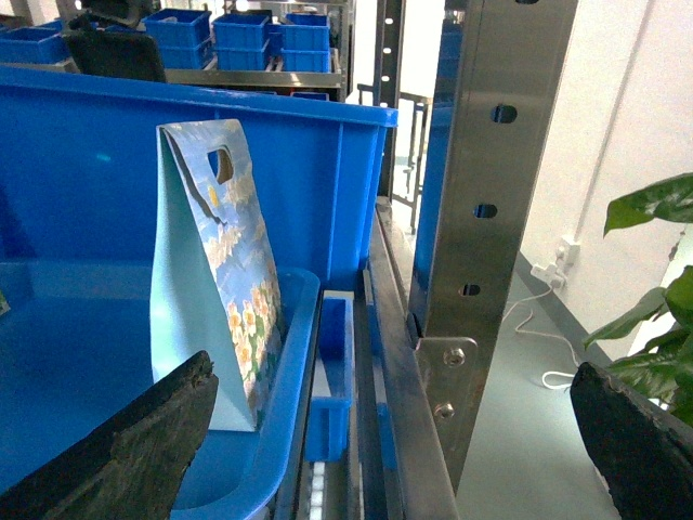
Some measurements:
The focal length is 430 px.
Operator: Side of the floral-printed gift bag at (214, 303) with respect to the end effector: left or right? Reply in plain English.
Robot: The lateral correction needed for the floral-printed gift bag at (214, 303) is to the left.
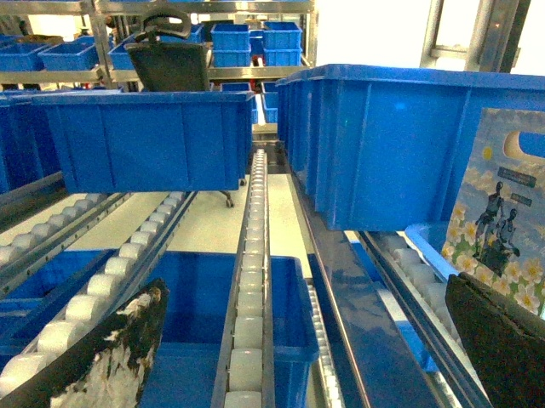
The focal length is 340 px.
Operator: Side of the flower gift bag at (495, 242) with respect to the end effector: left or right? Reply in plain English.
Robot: The lateral correction needed for the flower gift bag at (495, 242) is to the right.
